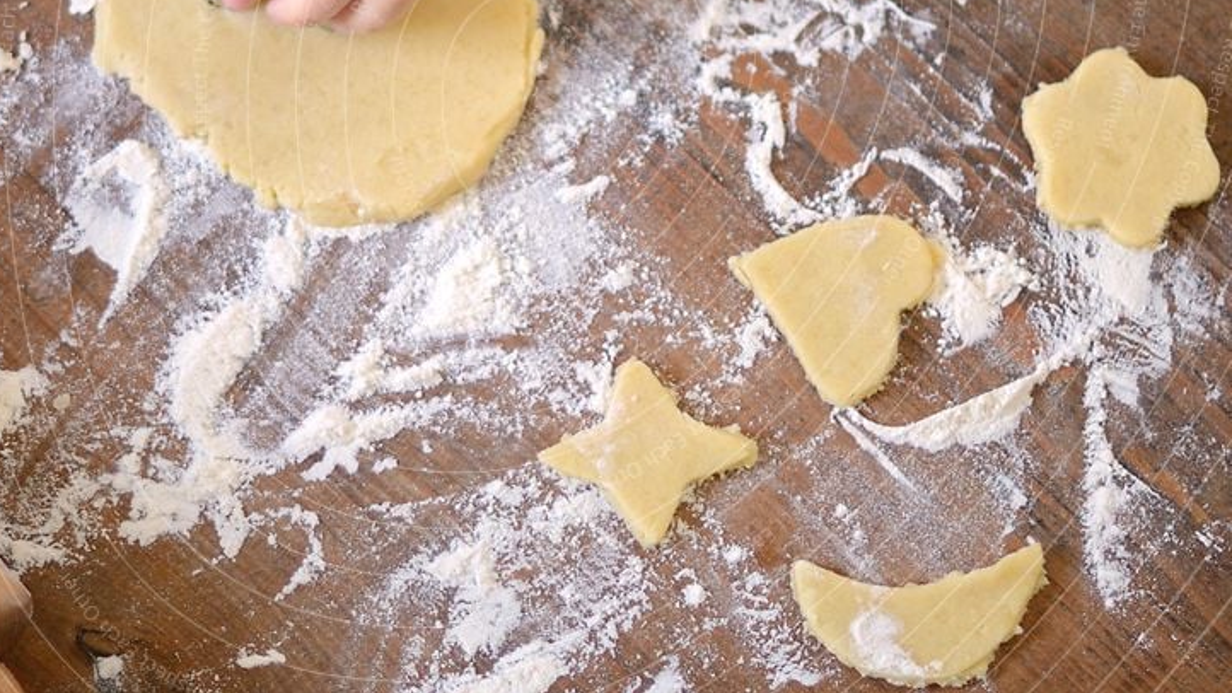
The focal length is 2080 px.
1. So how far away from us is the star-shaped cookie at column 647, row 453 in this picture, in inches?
It's roughly 22.9 in from the lens.
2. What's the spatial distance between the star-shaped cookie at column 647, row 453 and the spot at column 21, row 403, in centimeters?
17.6 cm or so.
